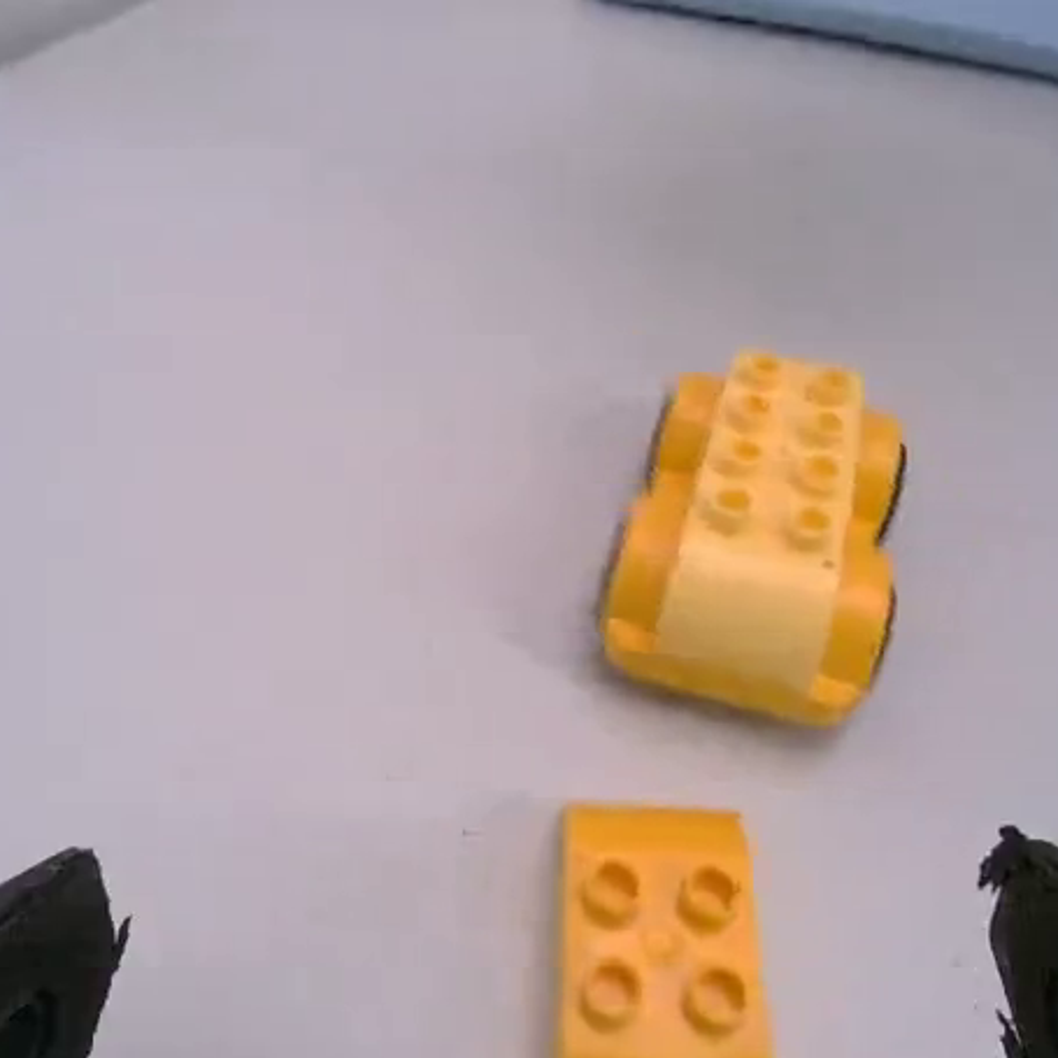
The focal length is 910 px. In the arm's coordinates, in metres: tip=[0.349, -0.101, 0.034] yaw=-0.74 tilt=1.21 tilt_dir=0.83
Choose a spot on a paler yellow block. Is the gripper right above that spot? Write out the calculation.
Paler yellow block: at (666, 1035)
Going straight down, the gripper lands at: (558, 1048)
Error right in the image ≈ 0.016 m
Error up in the image ≈ 0.002 m
Image right, in the arm's axes = (cos(yaw), sin(yaw)) = (cos(-0.74), sin(-0.74)) = (0.738, -0.674)
Image up, in the arm's axes = (-sin(yaw), cos(yaw)) = (0.674, 0.738)
Move = error right * image right + error up * image up = 0.016 * (0.738, -0.674) + 0.002 * (0.674, 0.738) = (0.013, -0.009) m
New position = tip + move = (0.349, -0.101) + (0.013, -0.009) = (0.362, -0.110) m
Length of the move = sqrt(0.013^2 + (-0.009)^2) = 0.016 m
Lined up (within 0.02 m)? 0.016 < 0.02, so yes
